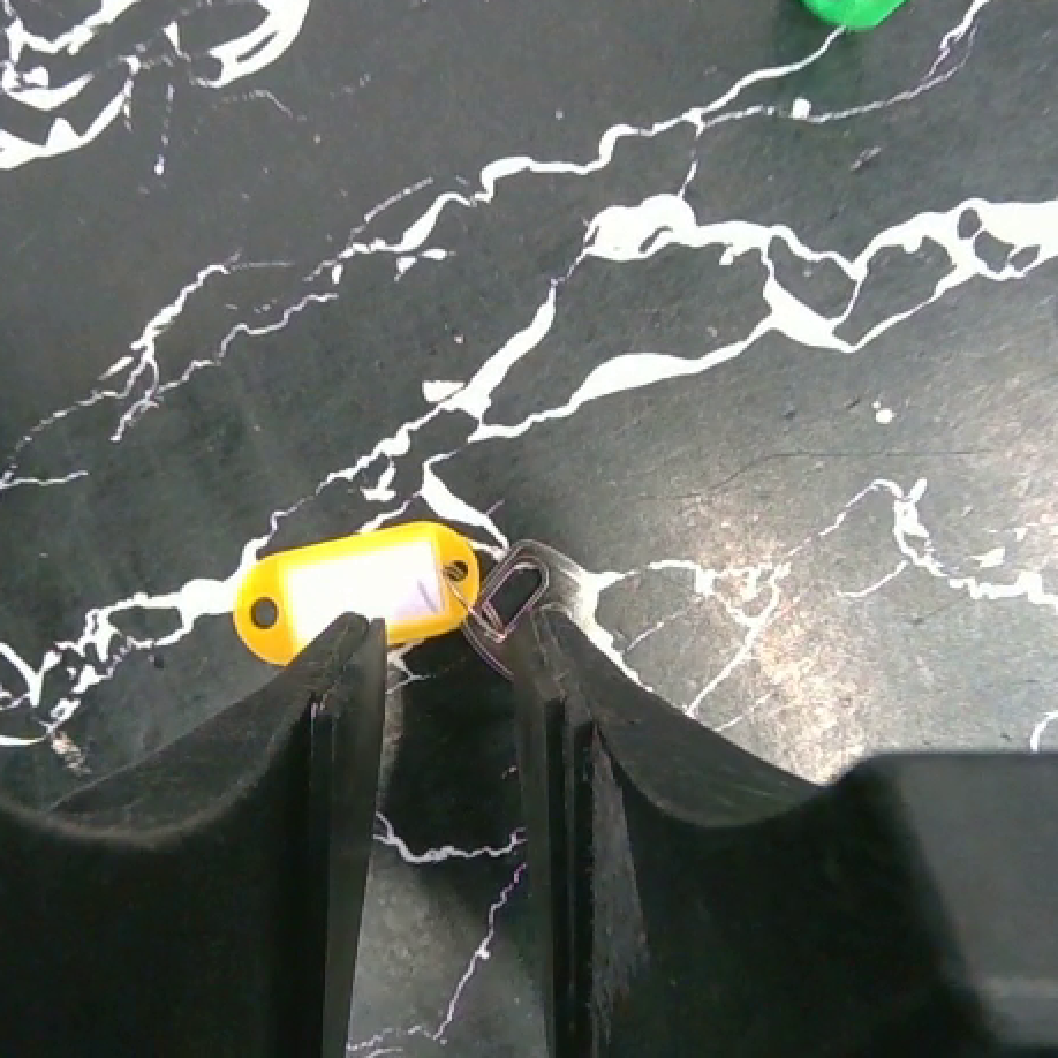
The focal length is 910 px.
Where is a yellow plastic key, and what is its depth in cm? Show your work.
Location: (409, 575)
Opposite edges: (236, 621), (477, 567)
Apparent size = √((477 − 236)² + (621 − 567)²) = 247 px
Actual size ≈ 4.8 cm
Distance = focal length × actual size / apparent size = 910 × 4.8 / 247 = 17.7 cm
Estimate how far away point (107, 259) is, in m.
0.188
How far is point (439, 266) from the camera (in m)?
0.179
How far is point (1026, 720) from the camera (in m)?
0.160
